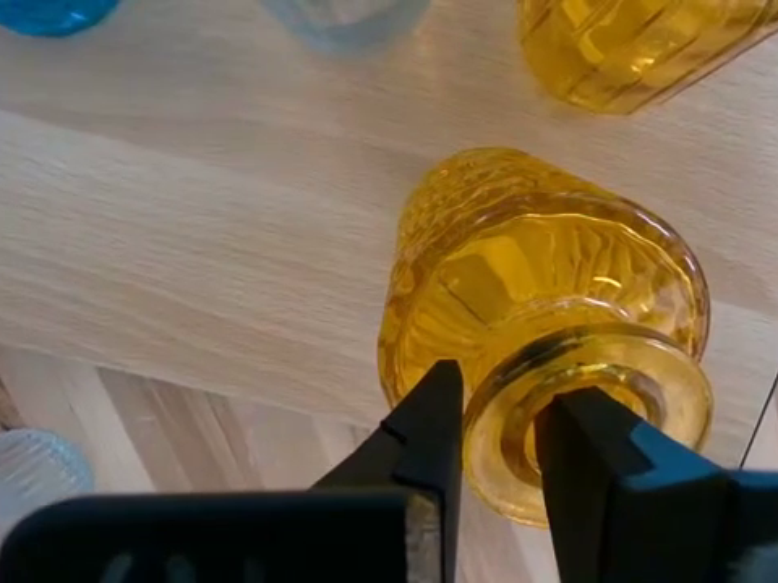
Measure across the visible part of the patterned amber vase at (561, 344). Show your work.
True size ~ 6.5 cm
Edges: (383, 313), (702, 369)
Size in the image = sqrt((702 - 383)**2 + (369 - 313)**2) = 324 px
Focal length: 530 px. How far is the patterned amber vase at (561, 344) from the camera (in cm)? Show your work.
Distance = focal length * true size / size in the image = 530 * 6.5 / 324 = 10.6 cm
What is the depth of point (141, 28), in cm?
18.0
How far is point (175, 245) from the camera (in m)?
0.195
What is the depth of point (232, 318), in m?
0.201
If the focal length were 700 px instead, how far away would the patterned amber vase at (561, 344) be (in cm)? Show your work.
Distance = focal length * true size / size in the image = 700 * 6.5 / 324 = 14.0 cm
